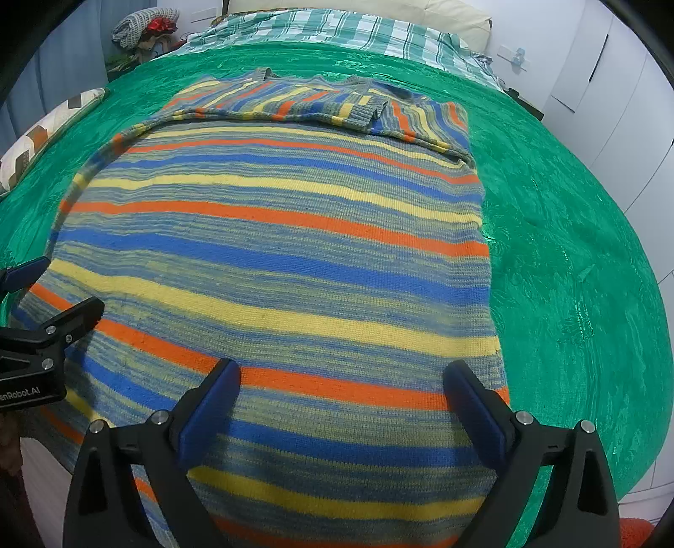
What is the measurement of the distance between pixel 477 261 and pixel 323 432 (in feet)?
0.392

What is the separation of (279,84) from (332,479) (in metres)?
0.365

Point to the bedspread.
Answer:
(568, 274)

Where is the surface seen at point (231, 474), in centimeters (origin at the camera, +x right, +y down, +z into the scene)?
(-4.3, 7.3, 7.7)

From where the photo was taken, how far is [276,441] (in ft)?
0.281

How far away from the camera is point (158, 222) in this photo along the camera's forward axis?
0.125 m

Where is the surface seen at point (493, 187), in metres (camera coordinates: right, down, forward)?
(0.138, -0.091, 0.192)

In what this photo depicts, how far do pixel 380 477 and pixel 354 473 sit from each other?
0.011 m

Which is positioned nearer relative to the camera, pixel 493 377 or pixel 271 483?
pixel 271 483

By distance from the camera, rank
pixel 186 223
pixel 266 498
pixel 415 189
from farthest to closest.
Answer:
pixel 415 189
pixel 186 223
pixel 266 498

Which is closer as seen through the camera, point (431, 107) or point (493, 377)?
point (493, 377)

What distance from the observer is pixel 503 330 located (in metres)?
0.122

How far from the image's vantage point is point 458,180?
18.0 centimetres

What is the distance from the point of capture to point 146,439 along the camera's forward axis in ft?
0.157

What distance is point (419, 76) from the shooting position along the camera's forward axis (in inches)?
15.56

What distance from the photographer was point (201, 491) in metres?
0.070

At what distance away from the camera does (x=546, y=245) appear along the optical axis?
0.166 meters

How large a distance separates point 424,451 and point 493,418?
0.036 meters
